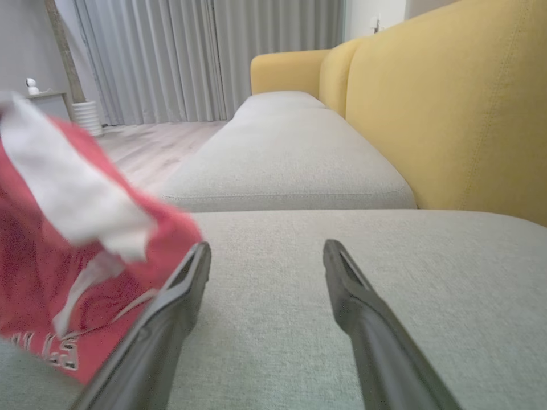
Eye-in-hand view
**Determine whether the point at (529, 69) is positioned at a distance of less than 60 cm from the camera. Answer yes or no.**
yes

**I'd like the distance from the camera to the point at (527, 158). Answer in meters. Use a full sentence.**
The distance from the camera to the point at (527, 158) is 0.459 m.

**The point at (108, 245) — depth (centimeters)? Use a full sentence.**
The depth of the point at (108, 245) is 13.7 cm.

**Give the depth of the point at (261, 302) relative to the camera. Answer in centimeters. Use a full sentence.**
Along the camera's viewing axis, the point at (261, 302) is 22.4 cm out.

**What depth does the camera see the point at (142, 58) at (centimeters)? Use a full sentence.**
In camera coordinates, the point at (142, 58) has a depth of 339.7 cm.

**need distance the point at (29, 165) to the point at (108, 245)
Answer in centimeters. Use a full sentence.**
The point at (29, 165) and the point at (108, 245) sit about 6.3 cm from each other.

